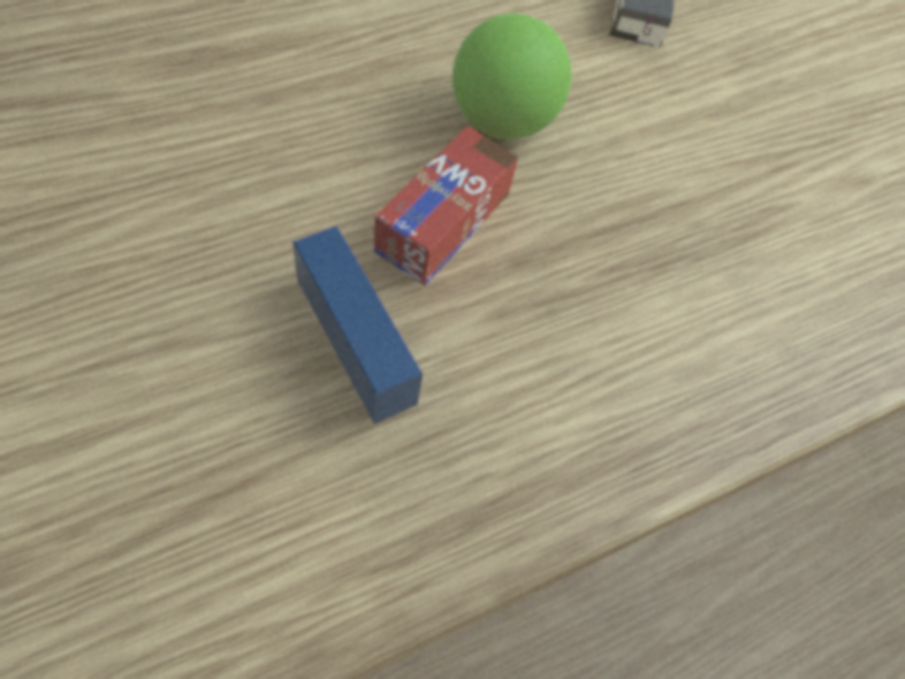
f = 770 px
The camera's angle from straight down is 30 deg.
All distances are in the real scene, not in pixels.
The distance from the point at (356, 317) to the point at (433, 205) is 0.065 m.
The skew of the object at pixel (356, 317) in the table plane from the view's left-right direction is 61 deg.
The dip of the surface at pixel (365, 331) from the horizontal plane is 0 deg.
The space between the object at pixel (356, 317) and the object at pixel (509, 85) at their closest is 0.092 m.
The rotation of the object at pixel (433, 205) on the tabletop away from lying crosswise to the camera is 54 deg.
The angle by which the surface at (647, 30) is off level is 90 deg.
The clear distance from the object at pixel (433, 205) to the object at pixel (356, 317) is 0.017 m.
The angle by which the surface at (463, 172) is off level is 0 deg.
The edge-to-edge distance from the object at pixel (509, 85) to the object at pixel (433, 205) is 0.009 m.
